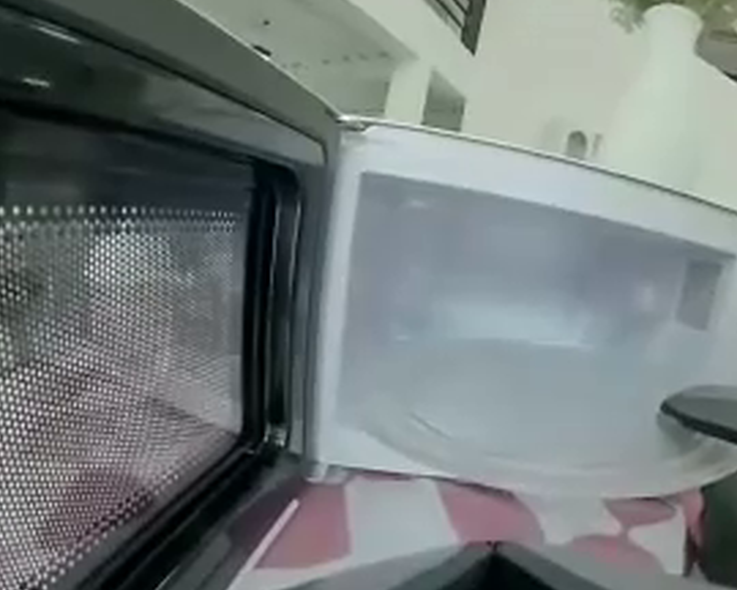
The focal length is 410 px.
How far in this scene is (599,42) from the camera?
2634mm

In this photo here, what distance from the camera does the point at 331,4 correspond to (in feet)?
8.245

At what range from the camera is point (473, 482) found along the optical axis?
0.287 meters

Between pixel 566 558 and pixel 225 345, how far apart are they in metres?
0.179

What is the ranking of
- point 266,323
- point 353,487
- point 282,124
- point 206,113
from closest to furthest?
1. point 206,113
2. point 282,124
3. point 266,323
4. point 353,487

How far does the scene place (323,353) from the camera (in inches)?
10.64

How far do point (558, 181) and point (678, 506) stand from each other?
0.290 meters

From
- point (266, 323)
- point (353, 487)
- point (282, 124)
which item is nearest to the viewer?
point (282, 124)

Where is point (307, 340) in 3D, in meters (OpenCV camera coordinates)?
(-0.036, 0.026, 0.249)

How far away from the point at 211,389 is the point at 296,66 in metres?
4.028

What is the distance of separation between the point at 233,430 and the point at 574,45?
361.2 centimetres

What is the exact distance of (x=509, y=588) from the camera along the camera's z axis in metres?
0.081

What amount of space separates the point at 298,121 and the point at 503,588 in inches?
7.64

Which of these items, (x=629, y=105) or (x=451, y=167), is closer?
(x=451, y=167)

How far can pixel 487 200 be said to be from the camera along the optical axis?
0.820 ft

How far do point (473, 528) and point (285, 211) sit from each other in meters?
0.230

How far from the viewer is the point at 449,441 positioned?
284 mm

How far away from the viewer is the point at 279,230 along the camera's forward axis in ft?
0.708

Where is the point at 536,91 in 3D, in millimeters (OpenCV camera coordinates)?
(1203, -1627, 2905)

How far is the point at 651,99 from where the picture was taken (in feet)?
1.001

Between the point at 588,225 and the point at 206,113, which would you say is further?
the point at 588,225

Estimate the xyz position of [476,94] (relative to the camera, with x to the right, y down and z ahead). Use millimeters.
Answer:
(800, -1673, 3206)
